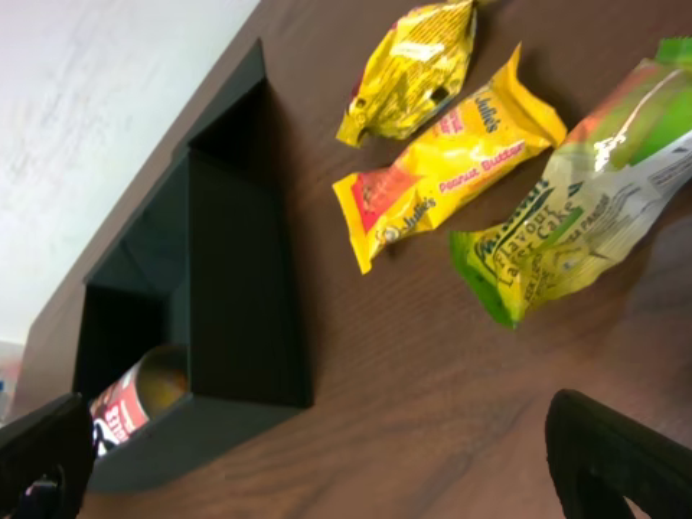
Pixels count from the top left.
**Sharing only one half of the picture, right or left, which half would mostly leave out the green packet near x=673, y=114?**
Left

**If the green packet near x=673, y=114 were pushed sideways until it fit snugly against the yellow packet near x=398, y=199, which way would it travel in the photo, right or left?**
Left

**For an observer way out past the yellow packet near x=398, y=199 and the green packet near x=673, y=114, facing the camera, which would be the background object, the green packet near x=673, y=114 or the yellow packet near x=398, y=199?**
The green packet

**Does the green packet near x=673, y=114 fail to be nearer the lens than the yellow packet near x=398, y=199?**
No

